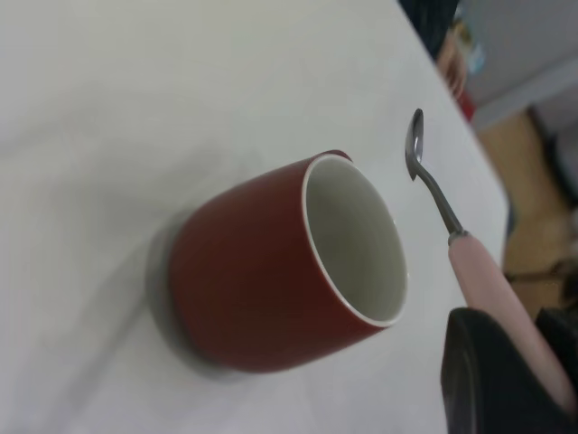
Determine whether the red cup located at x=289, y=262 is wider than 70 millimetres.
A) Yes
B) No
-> A
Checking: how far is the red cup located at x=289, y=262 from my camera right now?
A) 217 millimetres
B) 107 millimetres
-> A
